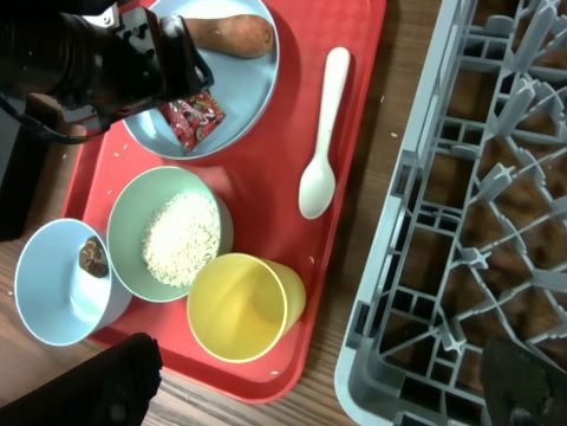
My fingers reach the grey rack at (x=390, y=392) once I move 49 mm right, 150 mm down and 115 mm forward.
My fingers reach the red wrapper once I move 123 mm left, 3 mm up and 307 mm forward.
Projected onto the approach axis, the distance from the fingertips to the spoon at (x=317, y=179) comes to 249 mm.
